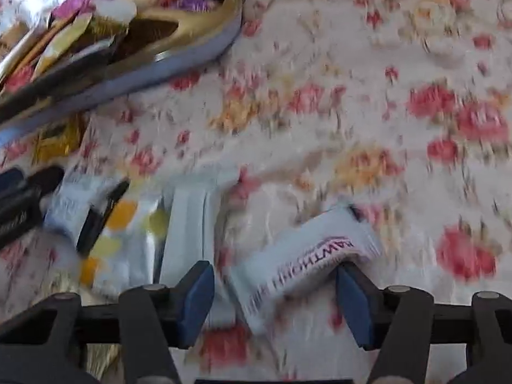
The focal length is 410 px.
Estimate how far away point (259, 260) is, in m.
0.176
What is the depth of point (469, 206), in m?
0.168
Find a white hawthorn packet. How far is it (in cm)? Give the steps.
Position in the image: (294, 264)
Endpoints: (239, 304), (364, 221)
Size in pixels = √((364 − 239)² + (304 − 221)²) = 150 px
Real size ≈ 6.5 cm
Distance = focal length × real size / size in pixels = 410 × 6.5 / 150 = 17.8 cm
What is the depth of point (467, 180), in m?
0.176
